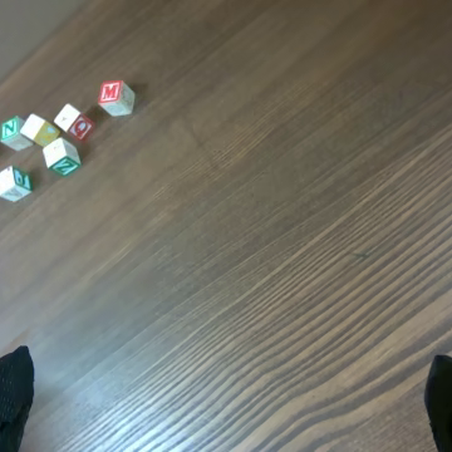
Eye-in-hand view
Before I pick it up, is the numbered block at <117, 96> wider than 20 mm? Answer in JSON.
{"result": true}
